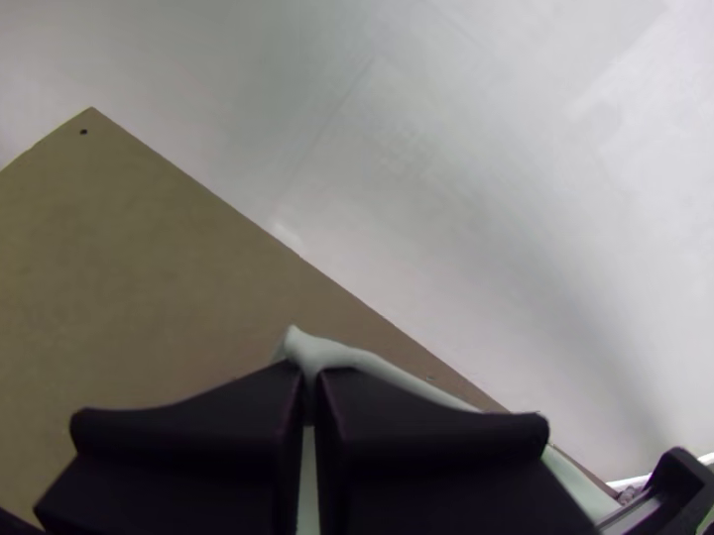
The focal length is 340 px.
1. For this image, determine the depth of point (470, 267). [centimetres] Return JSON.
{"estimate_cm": 27.6}
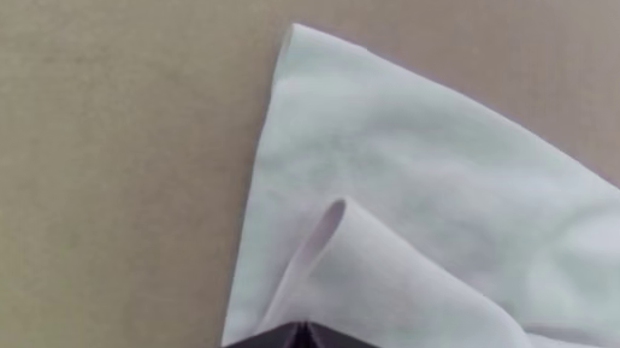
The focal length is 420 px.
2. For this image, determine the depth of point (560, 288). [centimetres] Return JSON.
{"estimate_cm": 14.5}
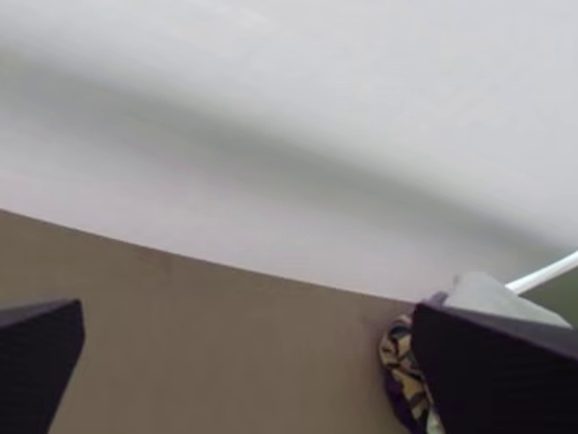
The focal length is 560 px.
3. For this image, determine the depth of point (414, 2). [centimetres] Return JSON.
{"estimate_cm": 40.8}
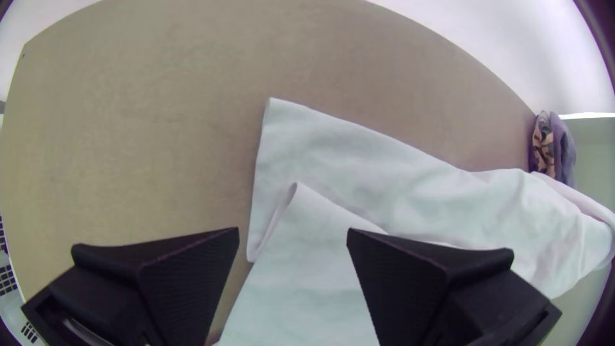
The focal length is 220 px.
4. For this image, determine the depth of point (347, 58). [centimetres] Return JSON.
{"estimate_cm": 16.1}
